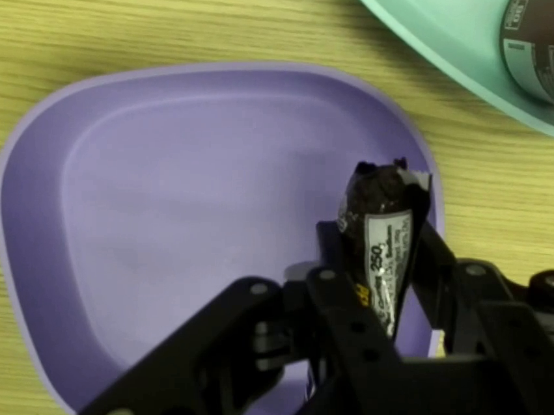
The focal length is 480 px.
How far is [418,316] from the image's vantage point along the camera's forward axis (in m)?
0.220

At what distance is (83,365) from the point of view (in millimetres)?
243

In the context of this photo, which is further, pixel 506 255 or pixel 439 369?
pixel 506 255

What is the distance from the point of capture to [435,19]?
0.191 m

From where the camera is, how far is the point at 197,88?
200 millimetres

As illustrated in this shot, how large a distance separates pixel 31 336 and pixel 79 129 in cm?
9.8

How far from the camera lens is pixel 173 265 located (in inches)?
9.10

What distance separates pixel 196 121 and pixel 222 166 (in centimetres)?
2.2

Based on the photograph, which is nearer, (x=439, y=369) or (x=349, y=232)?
(x=439, y=369)

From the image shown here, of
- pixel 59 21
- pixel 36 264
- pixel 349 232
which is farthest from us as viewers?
pixel 36 264

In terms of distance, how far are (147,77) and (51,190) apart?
0.069m

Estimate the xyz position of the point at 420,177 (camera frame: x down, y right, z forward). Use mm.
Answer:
(-10, 46, 151)

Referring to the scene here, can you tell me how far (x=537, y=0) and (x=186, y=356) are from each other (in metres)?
0.166

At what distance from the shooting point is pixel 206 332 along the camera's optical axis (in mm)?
105

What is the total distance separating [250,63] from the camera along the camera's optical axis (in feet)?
0.610

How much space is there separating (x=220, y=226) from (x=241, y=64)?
7.6cm

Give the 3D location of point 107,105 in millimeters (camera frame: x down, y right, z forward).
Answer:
(-43, -71, 201)

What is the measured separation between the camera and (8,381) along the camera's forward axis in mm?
259

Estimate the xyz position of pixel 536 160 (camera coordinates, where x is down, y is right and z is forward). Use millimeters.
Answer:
(-21, 115, 210)

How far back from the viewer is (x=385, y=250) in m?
0.148

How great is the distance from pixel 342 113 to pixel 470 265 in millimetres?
93

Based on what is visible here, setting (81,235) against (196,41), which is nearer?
(196,41)

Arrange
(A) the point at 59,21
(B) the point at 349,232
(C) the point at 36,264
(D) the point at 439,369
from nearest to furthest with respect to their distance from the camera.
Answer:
(D) the point at 439,369, (B) the point at 349,232, (A) the point at 59,21, (C) the point at 36,264
